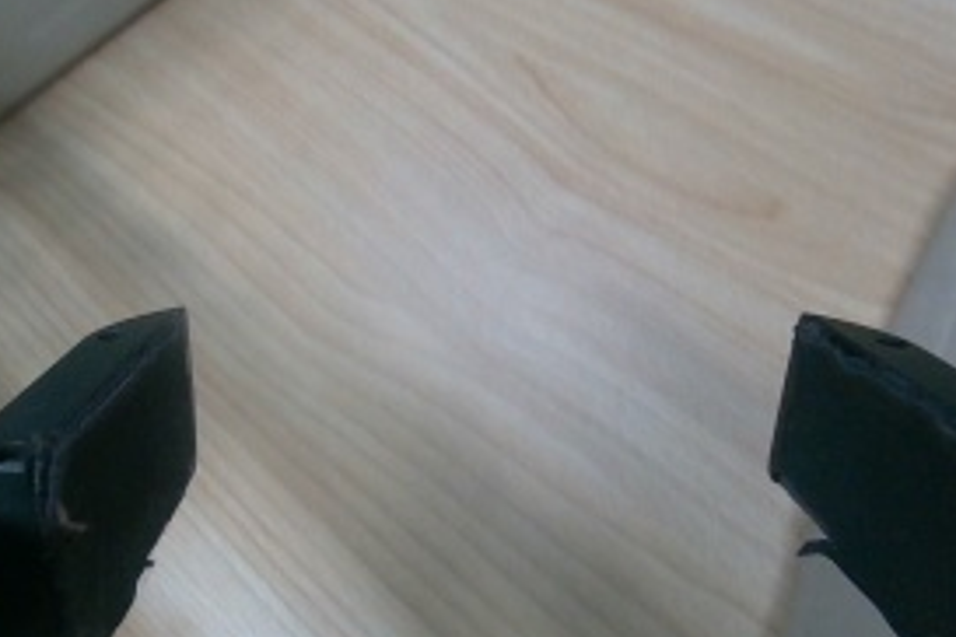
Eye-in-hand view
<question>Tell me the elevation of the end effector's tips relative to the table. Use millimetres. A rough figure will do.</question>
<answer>about 85 mm</answer>
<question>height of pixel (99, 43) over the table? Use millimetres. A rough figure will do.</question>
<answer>about 0 mm</answer>
